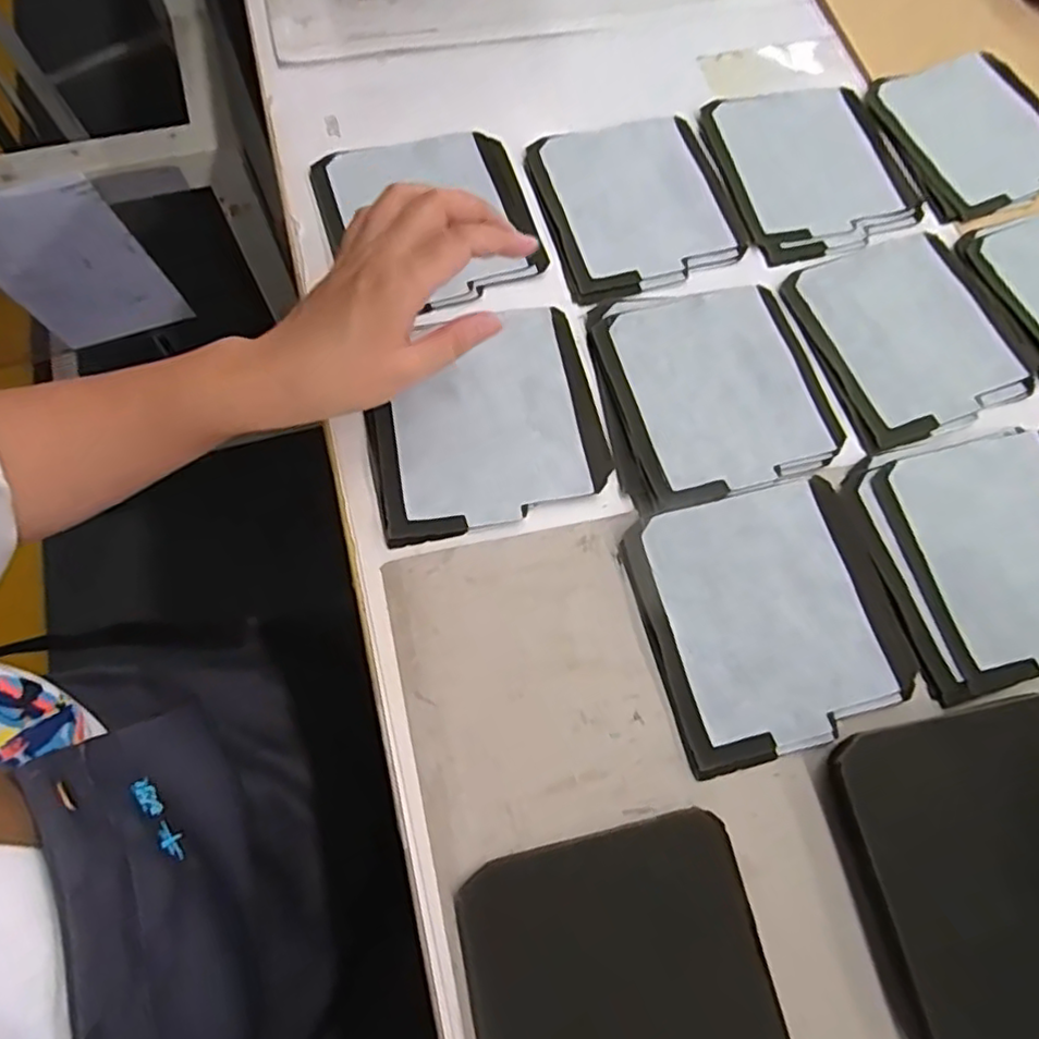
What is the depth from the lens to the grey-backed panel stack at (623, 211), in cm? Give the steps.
Edges: (549, 229), (714, 171)
Real size parallel to the image plane ≈ 12.0 cm
Size in the image = √((714 - 549)² + (229 - 171)²) = 175 px
Focal length ≈ 670 px
Depth = focal length · real size / size in the image = 670 · 12.0 / 175 = 45.9 cm
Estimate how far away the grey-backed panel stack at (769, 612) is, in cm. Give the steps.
Edges: (725, 498), (810, 748)
Real size parallel to the image plane ≈ 14.6 cm
Size in the image = √((810 - 725)² + (748 - 498)²) = 264 px
Depth = focal length · real size / size in the image = 670 · 14.6 / 264 = 37.1 cm
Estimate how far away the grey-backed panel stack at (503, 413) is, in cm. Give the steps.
Edges: (370, 459), (592, 392)
Real size parallel to the image plane ≈ 13.7 cm
Size in the image = √((592 - 370)² + (459 - 392)²) = 232 px
Depth = focal length · real size / size in the image = 670 · 13.7 / 232 = 39.6 cm
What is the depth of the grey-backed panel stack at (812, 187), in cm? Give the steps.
Edges: (771, 94), (845, 248)
Real size parallel to the image plane ≈ 12.5 cm
Size in the image = √((845 - 771)² + (248 - 94)²) = 171 px
Depth = focal length · real size / size in the image = 670 · 12.5 / 171 = 49.0 cm
